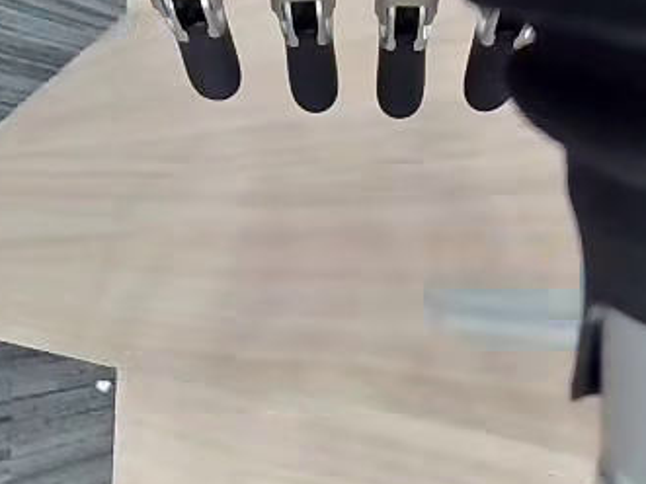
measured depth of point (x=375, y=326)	134 mm
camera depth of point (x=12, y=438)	678 mm
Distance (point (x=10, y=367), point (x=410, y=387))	660 mm
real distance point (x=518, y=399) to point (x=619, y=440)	42 mm
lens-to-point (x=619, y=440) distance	67 mm
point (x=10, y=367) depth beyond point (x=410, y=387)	552 mm
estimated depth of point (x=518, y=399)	109 mm
